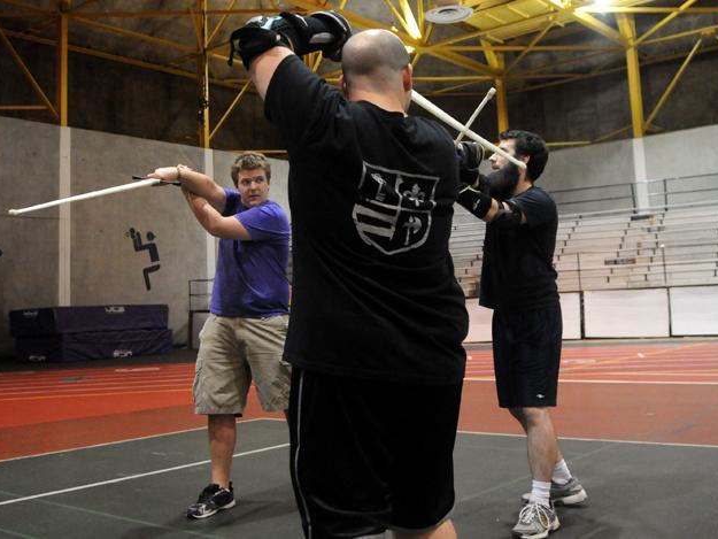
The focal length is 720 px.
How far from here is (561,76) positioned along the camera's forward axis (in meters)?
24.2

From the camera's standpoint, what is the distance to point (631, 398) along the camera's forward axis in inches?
268

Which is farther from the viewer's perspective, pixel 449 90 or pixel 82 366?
pixel 449 90

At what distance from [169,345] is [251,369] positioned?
47.4ft

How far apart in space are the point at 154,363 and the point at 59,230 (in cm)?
500

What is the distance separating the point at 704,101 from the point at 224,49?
14468 millimetres

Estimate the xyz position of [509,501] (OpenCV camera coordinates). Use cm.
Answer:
(75, 116, 361)

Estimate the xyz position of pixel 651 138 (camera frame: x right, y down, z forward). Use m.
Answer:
(8.69, -3.89, 21.45)

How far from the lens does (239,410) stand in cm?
386

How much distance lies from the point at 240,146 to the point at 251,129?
784mm

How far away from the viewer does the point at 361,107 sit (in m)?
1.77

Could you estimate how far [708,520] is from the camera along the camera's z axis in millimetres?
3135

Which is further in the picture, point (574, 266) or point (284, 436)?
point (574, 266)

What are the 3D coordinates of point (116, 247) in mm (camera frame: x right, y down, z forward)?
(-6032, -543, 18014)

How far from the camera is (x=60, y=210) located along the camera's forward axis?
1711cm

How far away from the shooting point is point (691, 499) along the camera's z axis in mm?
3447

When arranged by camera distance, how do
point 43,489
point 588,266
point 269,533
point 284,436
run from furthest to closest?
point 588,266 > point 284,436 > point 43,489 > point 269,533

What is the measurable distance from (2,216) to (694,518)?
1648 cm

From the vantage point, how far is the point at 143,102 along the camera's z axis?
21.9 m

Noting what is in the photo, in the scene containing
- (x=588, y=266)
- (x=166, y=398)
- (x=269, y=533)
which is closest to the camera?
(x=269, y=533)

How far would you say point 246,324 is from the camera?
12.8 feet

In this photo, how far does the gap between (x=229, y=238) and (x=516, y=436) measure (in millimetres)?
2724

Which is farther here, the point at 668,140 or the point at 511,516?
the point at 668,140
